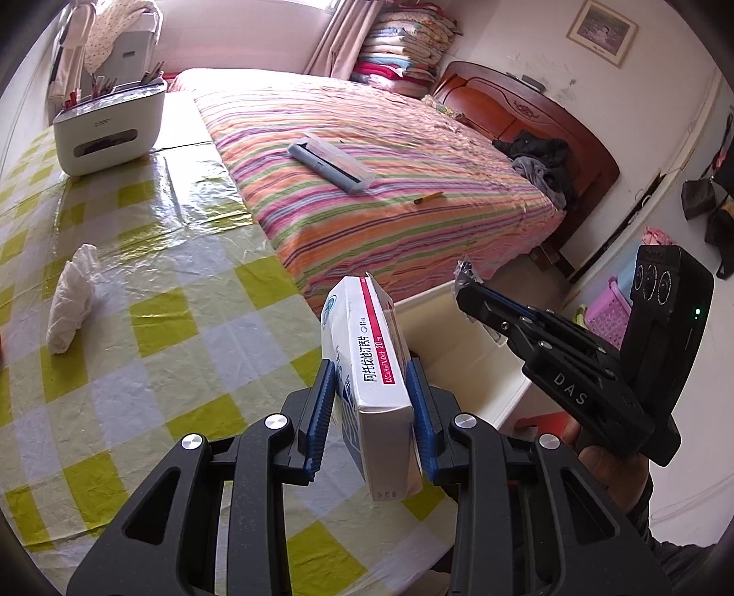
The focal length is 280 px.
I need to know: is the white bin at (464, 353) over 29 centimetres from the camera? Yes.
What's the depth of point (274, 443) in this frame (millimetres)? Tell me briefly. The camera sees point (274, 443) at a depth of 70 millimetres.
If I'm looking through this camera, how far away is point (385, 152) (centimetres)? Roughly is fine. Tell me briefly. The depth of point (385, 152) is 58 centimetres.
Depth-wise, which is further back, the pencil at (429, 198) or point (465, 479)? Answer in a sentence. Between the pencil at (429, 198) and point (465, 479), the object deeper in the scene is the pencil at (429, 198).
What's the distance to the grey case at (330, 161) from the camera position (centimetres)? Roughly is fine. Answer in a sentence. The range from the camera to the grey case at (330, 161) is 41 centimetres.
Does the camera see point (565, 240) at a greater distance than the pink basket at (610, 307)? Yes.
